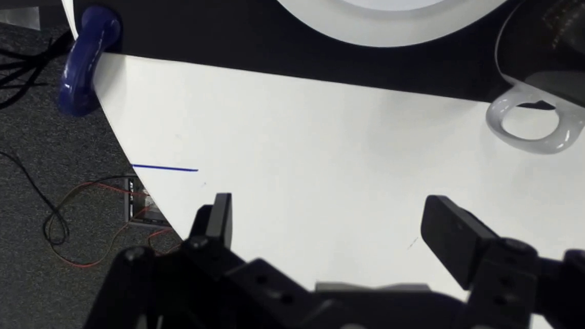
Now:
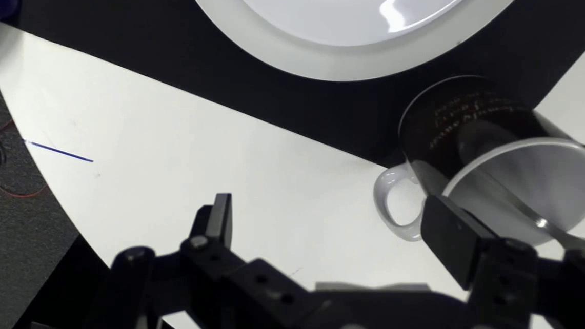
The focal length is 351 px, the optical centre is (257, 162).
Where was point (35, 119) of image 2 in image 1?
[140, 141]
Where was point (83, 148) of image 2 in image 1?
[187, 160]
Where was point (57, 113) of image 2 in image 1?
[160, 129]
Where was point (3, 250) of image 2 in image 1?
[79, 324]
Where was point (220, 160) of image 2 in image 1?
[319, 137]
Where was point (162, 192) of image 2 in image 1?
[266, 187]
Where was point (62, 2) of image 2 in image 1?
[157, 19]
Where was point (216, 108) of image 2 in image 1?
[309, 84]
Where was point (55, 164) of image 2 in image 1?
[164, 181]
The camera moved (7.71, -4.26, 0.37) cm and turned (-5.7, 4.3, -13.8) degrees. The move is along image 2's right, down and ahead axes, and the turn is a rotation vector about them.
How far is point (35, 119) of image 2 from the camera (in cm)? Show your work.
Match in image 1: (140, 141)
Lens distortion: small
With the camera's turn undone = (140, 141) rotated by (5.7, -4.3, 13.8) degrees = (121, 73)
Parallax in x = 121 − 35 = 86 px
Pixels from centre = 121 − 257 = -136 px
Depth = (focal length × move right − pixels from centre × move ahead) / parallax = (351 × 7.71 − (-136) × 0.37) / 86 = (2706.21 − (-50.32)) / 86 = 2756.53 / 86 = 32.1 cm
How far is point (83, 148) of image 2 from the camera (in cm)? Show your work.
Match in image 1: (187, 160)
Lens distortion: small
With the camera's turn undone = (187, 160) rotated by (5.7, -4.3, 13.8) degrees = (166, 105)
Parallax in x = 166 − 83 = 83 px
Pixels from centre = 166 − 257 = -91 px
Depth = (focal length × move right − pixels from centre × move ahead) / parallax = (351 × 7.71 − (-91) × 0.37) / 83 = (2706.21 − (-33.67)) / 83 = 2739.88 / 83 = 33.0 cm
